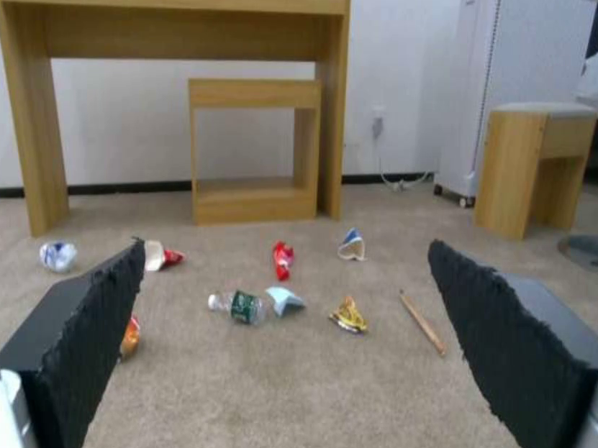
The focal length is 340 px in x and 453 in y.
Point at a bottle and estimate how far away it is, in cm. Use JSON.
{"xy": [244, 307], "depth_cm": 90.5}
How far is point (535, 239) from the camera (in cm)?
148.6
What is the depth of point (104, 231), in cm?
153.4
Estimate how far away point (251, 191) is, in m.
1.727
